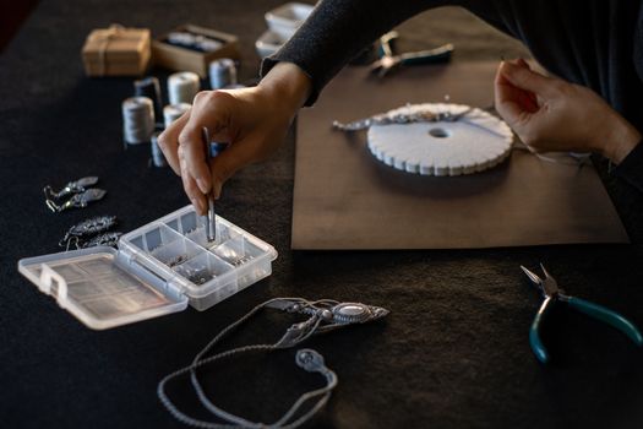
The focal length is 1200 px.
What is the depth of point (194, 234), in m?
1.029
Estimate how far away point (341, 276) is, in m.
1.000
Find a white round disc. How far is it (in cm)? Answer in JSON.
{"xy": [442, 141], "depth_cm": 116.5}
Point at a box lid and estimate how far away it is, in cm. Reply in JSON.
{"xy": [103, 287], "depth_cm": 95.1}
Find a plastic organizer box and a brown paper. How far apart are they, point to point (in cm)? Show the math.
Plastic organizer box: pixel (153, 270), depth ≈ 97.5 cm
Brown paper: pixel (431, 202), depth ≈ 109.1 cm
Difference in the image plane ≈ 24.3 cm
Depth difference = 109.1 - 97.5 = 11.6 cm
Total distance = √(difference in the image plane² + depth difference²) = √(24.3² + 11.6²) = 26.9 cm
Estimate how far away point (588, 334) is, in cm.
93.6
